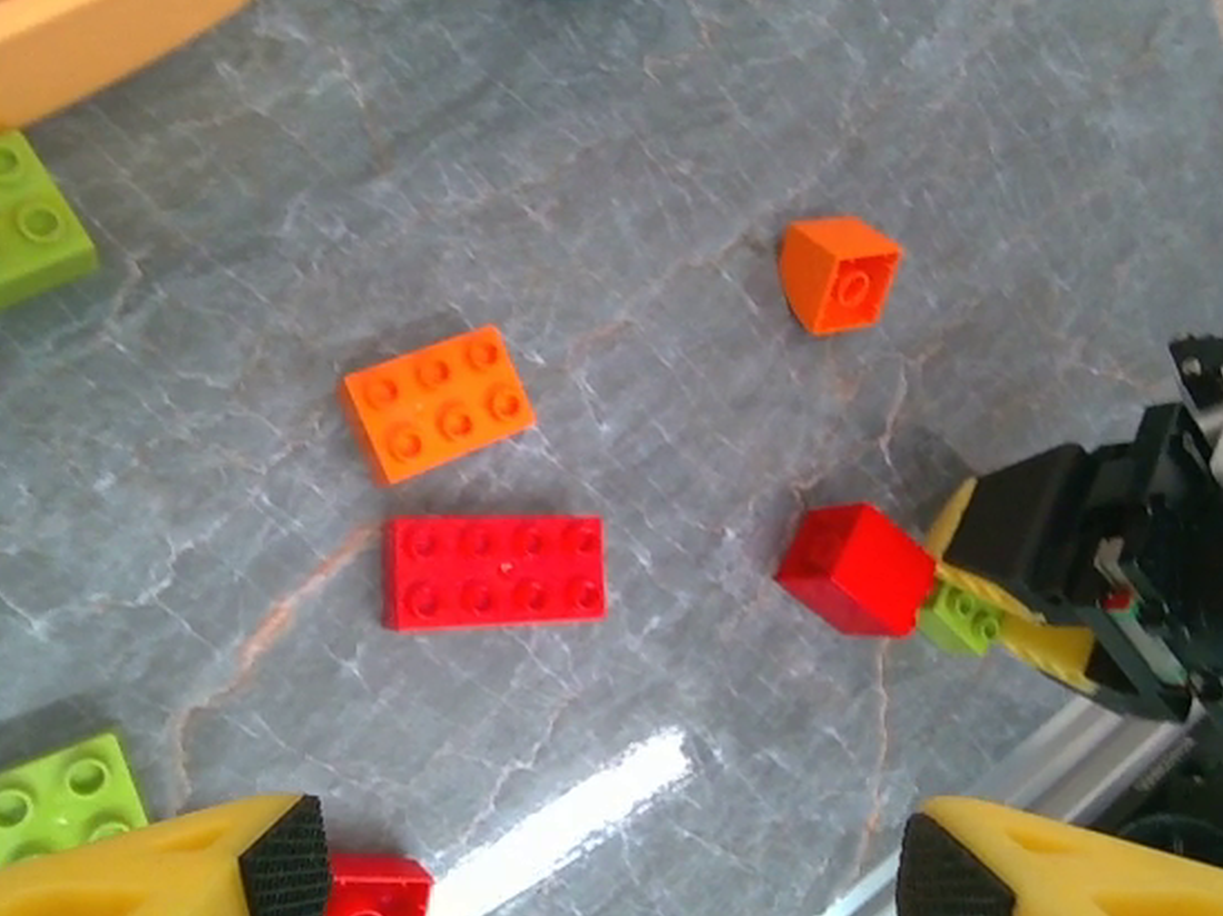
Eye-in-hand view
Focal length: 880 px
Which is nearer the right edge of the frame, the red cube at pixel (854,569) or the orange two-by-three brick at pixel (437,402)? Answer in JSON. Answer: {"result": "the red cube"}
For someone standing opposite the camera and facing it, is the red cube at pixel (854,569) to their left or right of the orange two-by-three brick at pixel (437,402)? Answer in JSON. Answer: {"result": "left"}
